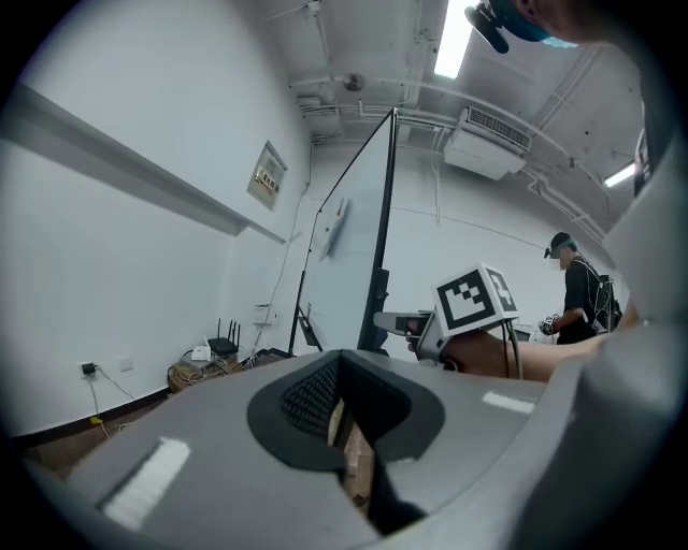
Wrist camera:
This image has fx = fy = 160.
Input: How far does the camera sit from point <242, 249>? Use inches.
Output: 53.7 inches
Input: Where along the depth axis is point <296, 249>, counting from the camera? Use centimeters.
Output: 205.4 centimeters
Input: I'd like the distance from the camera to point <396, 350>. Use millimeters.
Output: 1816 millimeters
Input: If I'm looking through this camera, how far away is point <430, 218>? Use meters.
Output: 1.906 meters
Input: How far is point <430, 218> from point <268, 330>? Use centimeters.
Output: 254.2 centimeters
